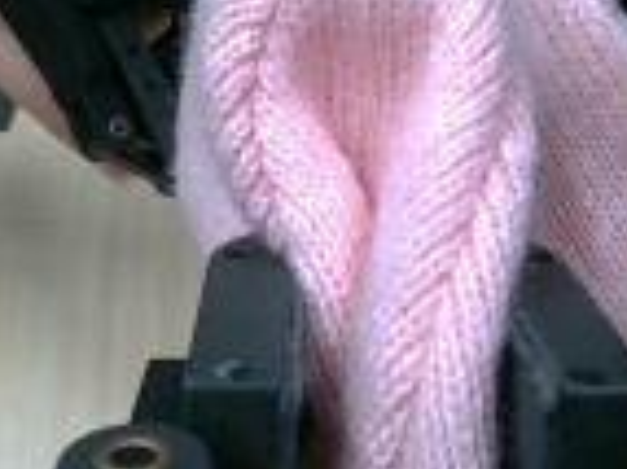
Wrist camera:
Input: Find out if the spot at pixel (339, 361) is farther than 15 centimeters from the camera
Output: no
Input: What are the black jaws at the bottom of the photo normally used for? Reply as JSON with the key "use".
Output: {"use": "gripping and holding objects"}
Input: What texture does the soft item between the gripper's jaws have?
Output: A ribbed knit
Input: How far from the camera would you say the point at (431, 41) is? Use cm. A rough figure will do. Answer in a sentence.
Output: I'd estimate 9 centimeters.
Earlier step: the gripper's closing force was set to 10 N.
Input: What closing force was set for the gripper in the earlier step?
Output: 10 N
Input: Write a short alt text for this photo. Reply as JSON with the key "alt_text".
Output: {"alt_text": "Close-up of pink knitted fabric between the black jaws of a gripper"}
